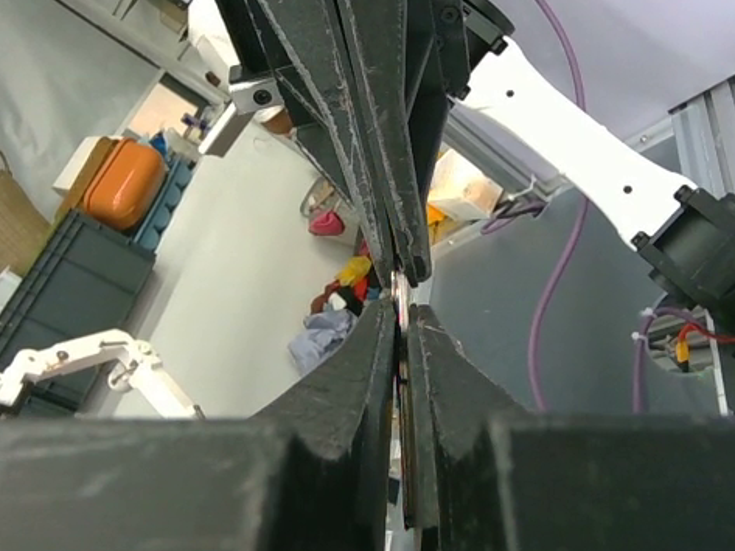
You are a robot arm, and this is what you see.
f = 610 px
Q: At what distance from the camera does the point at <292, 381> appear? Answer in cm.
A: 256.1 centimeters
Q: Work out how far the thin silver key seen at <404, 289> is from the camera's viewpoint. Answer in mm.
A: 143 millimeters
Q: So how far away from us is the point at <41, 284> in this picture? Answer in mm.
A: 2021 millimeters
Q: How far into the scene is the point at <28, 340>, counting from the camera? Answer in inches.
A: 76.6 inches
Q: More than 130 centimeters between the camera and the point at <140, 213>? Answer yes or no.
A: Yes
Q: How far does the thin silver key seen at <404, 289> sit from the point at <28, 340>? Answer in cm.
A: 208.8 centimeters
